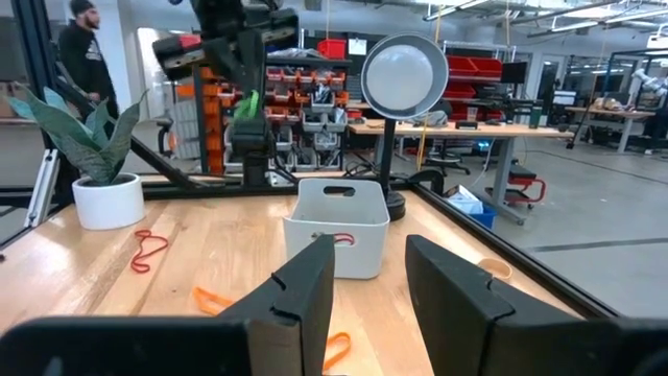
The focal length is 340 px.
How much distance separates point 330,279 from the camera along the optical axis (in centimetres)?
9.1

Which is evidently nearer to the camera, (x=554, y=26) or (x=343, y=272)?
(x=343, y=272)

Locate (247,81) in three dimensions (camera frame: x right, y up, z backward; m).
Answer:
(-0.109, 0.135, -0.417)

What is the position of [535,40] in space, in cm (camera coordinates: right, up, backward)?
(299.1, 225.2, -499.9)

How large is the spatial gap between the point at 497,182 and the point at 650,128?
12.928 ft

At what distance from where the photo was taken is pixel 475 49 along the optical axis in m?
4.99

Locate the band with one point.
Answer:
[247,104]

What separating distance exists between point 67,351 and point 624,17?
6.80 m

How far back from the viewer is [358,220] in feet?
1.98

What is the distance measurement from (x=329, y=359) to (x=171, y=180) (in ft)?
1.76

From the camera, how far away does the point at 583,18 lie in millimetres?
4890

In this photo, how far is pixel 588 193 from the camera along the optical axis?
3.63m

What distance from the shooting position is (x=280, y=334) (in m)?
0.05

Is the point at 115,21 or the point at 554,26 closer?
the point at 115,21

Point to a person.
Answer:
(89,52)

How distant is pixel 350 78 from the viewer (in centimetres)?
262.6

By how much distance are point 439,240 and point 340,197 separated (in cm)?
18.1

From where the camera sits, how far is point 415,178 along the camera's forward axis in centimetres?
80.9
